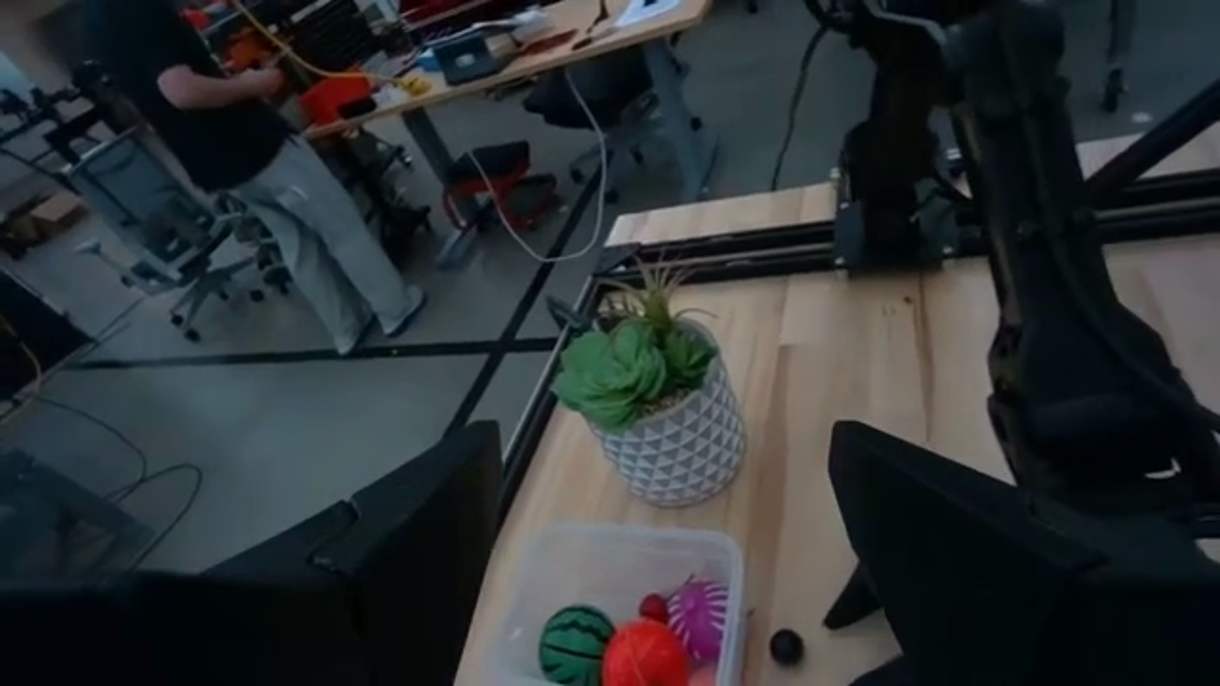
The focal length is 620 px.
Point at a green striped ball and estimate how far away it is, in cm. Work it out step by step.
Position in the image: (578, 631)
Edge pixels: (541, 636), (604, 653)
Span in pixels = sqrt((604 - 541)^2 + (653 - 636)^2) = 65 px
Actual span ≈ 4.8 cm
Distance = focal length * actual span / span in pixels = 620 * 4.8 / 65 = 45.8 cm
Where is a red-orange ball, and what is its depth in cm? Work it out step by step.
Position in the image: (645, 654)
Edge pixels: (605, 652), (685, 652)
Span in pixels = 685 - 605 = 80 px
Actual span ≈ 5.5 cm
Distance = focal length * actual span / span in pixels = 620 * 5.5 / 80 = 42.6 cm
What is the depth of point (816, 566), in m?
0.487
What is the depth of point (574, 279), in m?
2.602
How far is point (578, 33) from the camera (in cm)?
219.4
